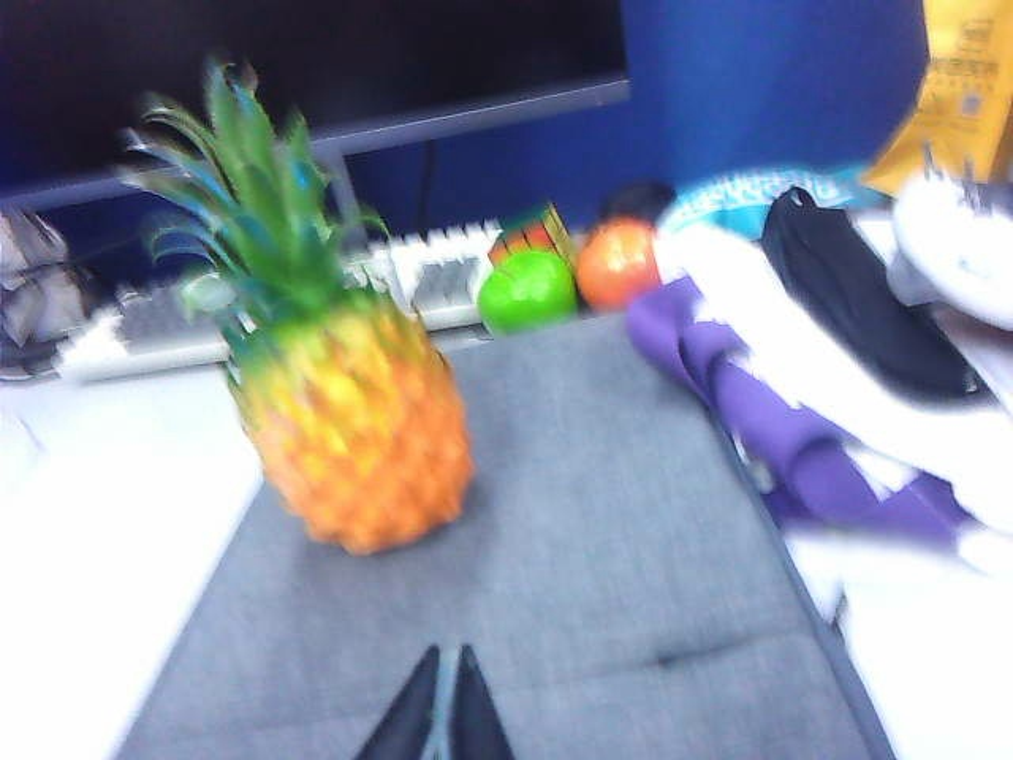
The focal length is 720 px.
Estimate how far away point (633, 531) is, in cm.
33.3
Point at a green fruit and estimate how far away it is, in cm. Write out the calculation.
Location: (529, 292)
Endpoints: (478, 302), (572, 277)
Span in pixels = sqrt((572 - 478)^2 + (302 - 277)^2) = 97 px
Actual span: about 7.4 cm
Distance from the camera = focal length * actual span / span in pixels = 720 * 7.4 / 97 = 54.9 cm
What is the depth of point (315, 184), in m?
0.313
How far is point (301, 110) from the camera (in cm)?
59.1
